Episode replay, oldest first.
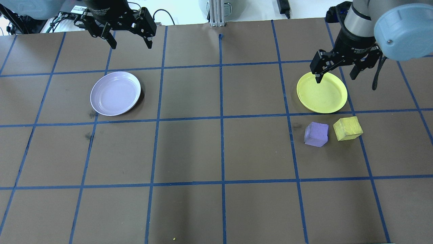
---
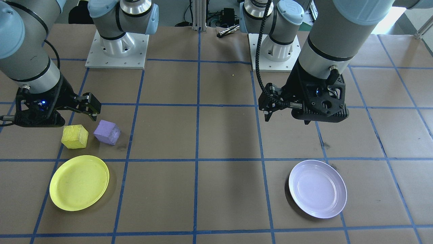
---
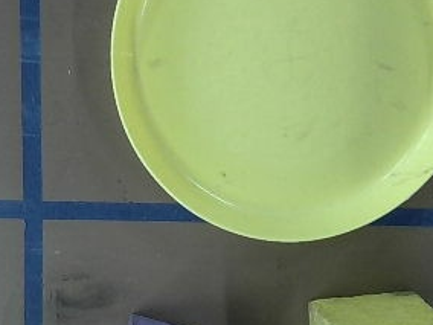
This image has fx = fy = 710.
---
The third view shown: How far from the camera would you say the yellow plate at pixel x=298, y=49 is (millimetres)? 373 mm
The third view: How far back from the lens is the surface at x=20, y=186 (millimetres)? 365 mm
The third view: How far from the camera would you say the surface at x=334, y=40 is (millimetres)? 375 mm
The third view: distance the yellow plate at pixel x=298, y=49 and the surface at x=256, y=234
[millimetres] 97 mm
